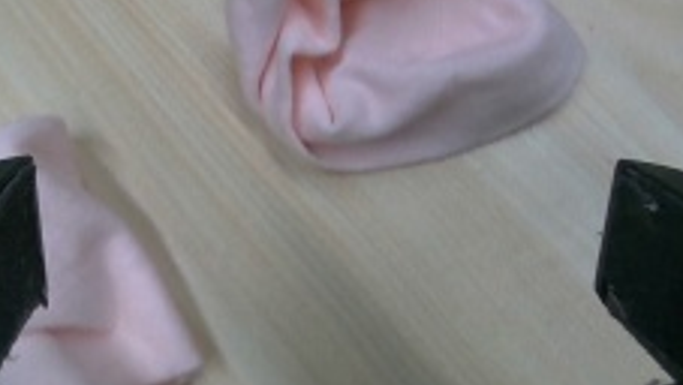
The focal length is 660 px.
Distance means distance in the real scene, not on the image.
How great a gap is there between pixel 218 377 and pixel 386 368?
42 millimetres

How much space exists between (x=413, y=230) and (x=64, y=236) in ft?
0.29

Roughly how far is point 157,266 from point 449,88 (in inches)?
3.46

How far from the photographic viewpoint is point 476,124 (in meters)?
0.17

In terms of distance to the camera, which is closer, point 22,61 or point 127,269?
point 127,269

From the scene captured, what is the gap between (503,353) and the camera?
167 mm

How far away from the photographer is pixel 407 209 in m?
0.17

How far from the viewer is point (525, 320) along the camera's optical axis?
0.17m

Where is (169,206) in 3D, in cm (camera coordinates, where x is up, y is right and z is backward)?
(-0.4, -4.7, -17.6)

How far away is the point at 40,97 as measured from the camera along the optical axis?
0.600 ft

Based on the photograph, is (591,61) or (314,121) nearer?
(314,121)

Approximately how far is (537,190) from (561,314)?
0.03 m

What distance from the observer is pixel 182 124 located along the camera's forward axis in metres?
0.18

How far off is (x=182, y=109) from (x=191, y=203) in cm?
2.7

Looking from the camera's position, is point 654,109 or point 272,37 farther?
point 654,109

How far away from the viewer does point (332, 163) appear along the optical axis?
0.17 meters

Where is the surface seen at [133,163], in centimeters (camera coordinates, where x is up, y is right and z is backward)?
(0.8, -5.8, -17.8)

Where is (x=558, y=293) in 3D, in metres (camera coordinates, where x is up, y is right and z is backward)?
(-0.024, 0.053, -0.170)

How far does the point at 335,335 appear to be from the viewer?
0.551ft

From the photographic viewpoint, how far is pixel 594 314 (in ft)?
0.56

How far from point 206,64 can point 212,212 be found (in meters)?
0.04
